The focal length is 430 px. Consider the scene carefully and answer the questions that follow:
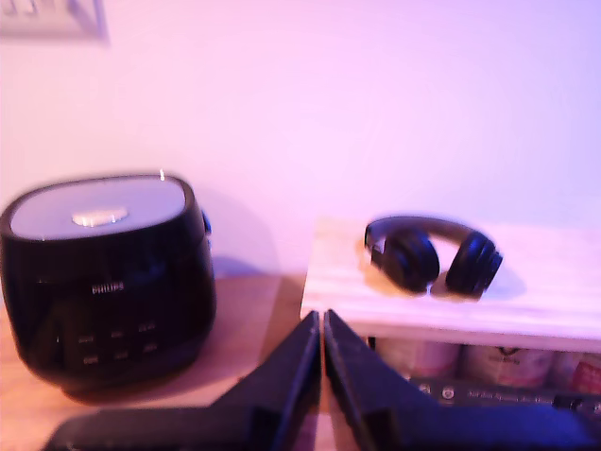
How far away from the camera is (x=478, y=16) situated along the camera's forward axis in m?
0.616

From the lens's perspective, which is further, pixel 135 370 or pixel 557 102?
pixel 557 102

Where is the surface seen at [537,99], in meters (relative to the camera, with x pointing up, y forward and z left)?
(0.196, 0.666, -0.369)

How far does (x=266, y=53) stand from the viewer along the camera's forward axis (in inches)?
25.11

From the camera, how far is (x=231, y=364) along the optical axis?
57.4 cm

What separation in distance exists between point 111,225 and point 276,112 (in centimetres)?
32.1

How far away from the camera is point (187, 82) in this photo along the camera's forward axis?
65.3 centimetres

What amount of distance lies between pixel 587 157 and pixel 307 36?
49.6cm

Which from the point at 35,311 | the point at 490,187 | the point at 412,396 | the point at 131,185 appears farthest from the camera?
the point at 490,187

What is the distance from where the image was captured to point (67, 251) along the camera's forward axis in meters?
0.431

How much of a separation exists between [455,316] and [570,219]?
1.504 feet

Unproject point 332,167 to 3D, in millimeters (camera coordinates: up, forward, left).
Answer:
(97, 716, -53)

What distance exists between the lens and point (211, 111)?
2.202 ft

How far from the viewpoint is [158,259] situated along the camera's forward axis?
0.473 m

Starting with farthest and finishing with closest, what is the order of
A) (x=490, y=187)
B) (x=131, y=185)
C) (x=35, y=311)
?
1. (x=490, y=187)
2. (x=131, y=185)
3. (x=35, y=311)

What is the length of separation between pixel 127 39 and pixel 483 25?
1.681 feet

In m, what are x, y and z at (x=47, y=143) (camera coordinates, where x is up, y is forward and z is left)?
(0.129, 0.689, 0.397)

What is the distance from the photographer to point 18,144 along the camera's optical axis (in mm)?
689

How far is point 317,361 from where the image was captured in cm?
11.0

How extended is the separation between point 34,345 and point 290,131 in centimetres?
44.8

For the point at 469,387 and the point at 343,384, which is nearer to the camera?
the point at 343,384

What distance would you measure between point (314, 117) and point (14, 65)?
0.445 metres
